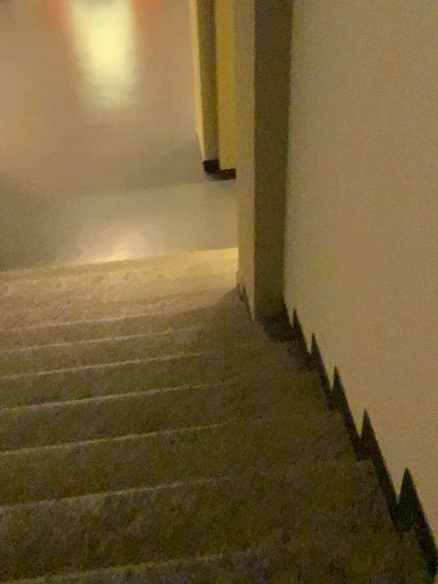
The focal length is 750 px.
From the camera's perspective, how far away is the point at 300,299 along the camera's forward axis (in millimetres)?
2816

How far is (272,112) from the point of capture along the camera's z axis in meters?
2.67

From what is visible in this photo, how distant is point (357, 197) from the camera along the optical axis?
1.87 meters

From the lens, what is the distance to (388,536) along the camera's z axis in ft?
5.96

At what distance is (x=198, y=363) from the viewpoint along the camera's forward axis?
3011 mm

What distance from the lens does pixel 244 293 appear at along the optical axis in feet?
11.3

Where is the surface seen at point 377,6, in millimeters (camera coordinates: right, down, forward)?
(327, -586, 1524)

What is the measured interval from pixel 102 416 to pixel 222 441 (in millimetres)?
503

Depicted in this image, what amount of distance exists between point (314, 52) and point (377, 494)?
1.22 metres

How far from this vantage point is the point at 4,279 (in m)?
4.77

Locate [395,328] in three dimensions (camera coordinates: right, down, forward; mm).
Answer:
(394, 80, 1679)

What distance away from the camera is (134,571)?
67.2 inches

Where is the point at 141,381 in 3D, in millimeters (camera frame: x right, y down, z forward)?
(-301, 346, 2902)

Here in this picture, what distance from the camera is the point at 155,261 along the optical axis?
4.84 meters
